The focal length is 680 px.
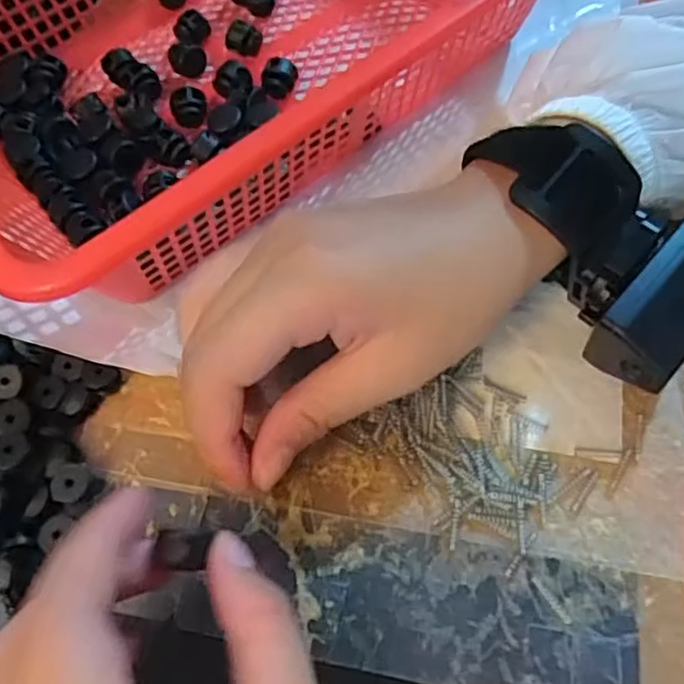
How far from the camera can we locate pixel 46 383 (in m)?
0.26

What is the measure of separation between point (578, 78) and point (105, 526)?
0.750 ft

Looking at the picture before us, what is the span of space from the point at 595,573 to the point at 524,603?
0.03 meters

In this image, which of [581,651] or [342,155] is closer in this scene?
[581,651]

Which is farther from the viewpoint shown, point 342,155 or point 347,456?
point 342,155

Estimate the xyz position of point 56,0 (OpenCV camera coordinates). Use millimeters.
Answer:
(-151, -181, 343)

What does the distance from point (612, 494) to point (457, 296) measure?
0.300 feet

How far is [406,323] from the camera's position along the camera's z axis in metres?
0.20

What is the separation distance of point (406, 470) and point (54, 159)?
0.21m

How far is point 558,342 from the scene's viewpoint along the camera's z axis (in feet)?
0.86

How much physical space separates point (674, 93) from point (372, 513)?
184 millimetres

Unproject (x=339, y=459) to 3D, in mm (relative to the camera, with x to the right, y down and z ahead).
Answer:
(-1, 41, 250)

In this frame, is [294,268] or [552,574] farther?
[552,574]

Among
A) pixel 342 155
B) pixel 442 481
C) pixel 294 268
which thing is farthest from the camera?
pixel 342 155

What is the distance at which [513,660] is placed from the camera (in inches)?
8.64

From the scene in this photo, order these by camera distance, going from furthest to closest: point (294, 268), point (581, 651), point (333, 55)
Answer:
point (333, 55) → point (581, 651) → point (294, 268)

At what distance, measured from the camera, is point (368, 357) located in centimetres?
20.9

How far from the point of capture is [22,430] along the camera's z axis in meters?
0.25

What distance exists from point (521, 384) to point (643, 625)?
85 millimetres

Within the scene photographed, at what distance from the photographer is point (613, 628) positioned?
0.22 m

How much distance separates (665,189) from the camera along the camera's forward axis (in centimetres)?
24.6

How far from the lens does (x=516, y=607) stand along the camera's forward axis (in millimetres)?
226

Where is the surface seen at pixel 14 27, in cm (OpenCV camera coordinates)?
(-17.0, -16.4, 33.9)
